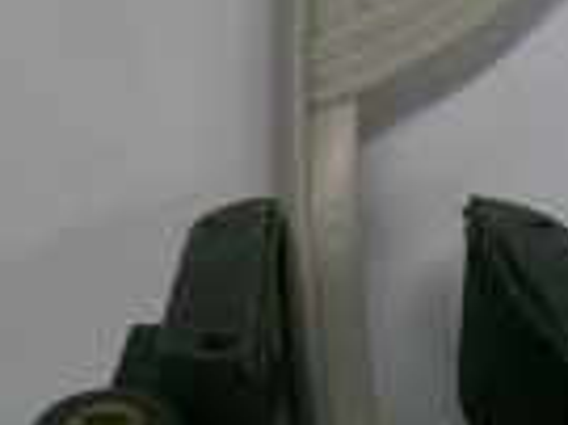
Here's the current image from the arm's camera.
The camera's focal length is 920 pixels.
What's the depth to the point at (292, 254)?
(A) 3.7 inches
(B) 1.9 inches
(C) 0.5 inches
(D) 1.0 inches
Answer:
(A)
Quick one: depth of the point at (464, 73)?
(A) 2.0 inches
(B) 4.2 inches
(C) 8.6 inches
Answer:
(B)
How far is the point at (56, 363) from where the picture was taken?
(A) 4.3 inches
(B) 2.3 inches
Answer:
(A)
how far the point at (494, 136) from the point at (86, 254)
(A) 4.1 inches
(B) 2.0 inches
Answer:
(B)
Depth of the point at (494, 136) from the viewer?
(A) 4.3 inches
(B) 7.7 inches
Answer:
(A)
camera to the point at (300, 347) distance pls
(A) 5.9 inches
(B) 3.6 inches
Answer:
(B)
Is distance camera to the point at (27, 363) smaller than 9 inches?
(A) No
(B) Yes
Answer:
(B)
